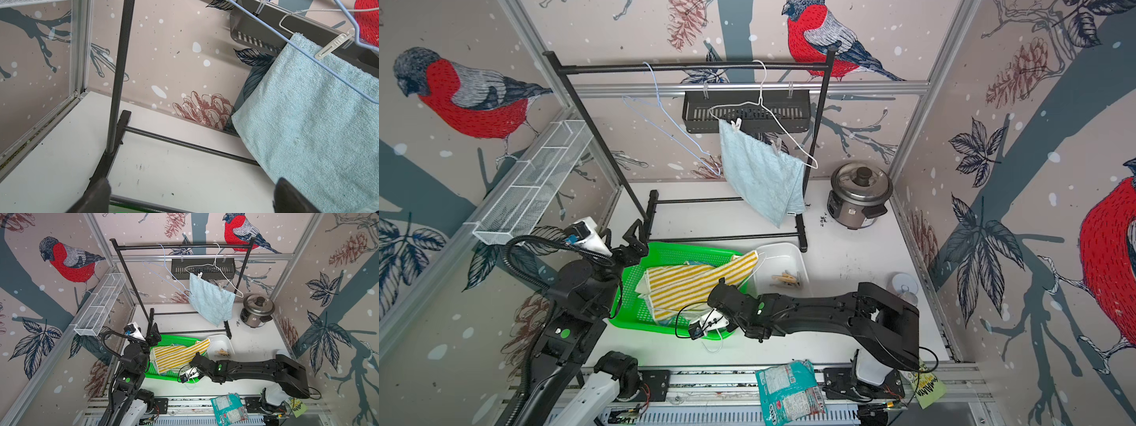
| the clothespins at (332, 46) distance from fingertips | 0.378 m |
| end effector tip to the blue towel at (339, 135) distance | 0.418 m |
